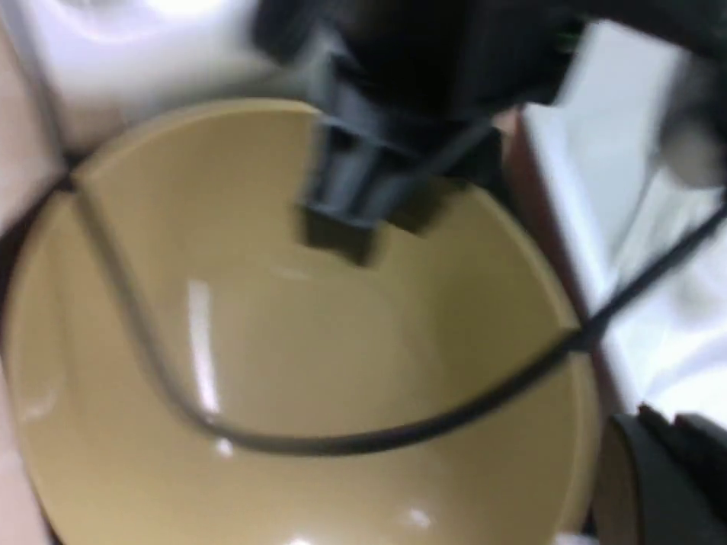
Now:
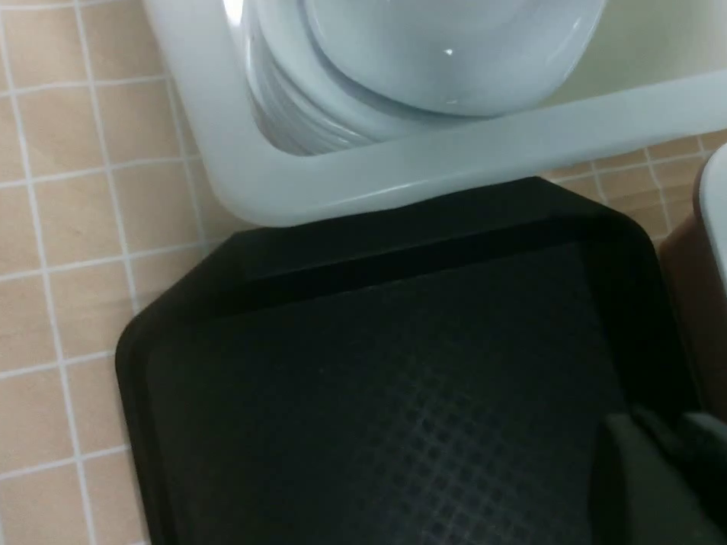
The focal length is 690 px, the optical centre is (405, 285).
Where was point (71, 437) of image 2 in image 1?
out of view
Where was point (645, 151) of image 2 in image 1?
hidden
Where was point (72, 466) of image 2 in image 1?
out of view
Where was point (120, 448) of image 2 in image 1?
out of view
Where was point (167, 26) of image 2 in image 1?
out of view
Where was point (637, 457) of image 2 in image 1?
on the gripper
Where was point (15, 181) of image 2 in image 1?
out of view
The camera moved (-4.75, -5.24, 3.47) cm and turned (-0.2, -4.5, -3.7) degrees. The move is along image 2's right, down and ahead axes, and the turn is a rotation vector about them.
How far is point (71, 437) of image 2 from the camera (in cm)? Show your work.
In image 1: out of view, so can't triangulate
Depth by eye ≈ 33.6 cm
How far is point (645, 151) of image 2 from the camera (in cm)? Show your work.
In image 1: hidden, so can't triangulate
Depth by eye ≈ 42.9 cm
